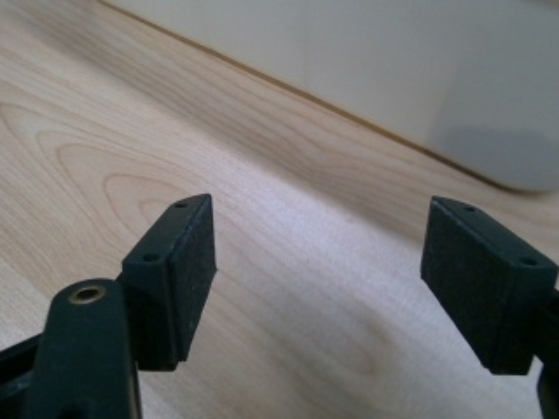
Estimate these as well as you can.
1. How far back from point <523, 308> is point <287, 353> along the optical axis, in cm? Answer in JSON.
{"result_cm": 5.2}
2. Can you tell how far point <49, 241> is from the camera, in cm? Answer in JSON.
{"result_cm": 14.3}
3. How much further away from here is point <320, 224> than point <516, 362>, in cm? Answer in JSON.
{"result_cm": 7.2}
